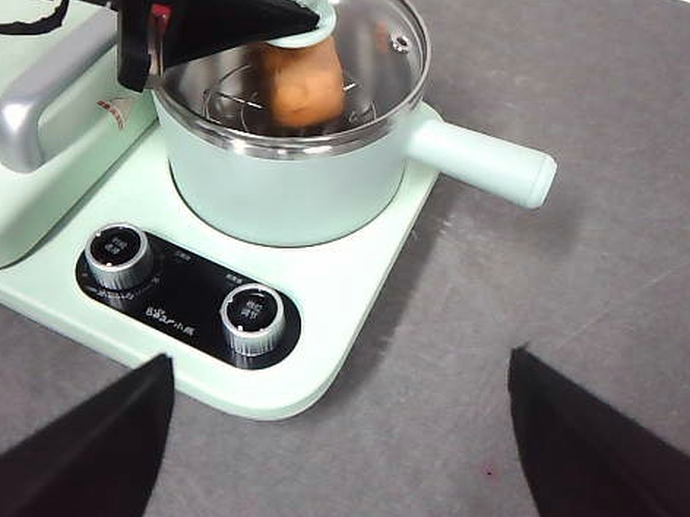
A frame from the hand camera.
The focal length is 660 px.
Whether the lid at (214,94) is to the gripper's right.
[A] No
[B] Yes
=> A
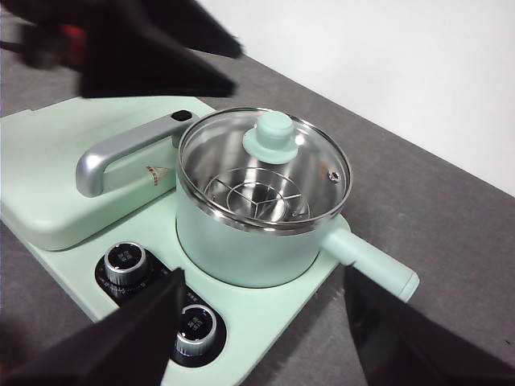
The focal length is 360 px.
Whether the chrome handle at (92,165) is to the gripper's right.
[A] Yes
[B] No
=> B
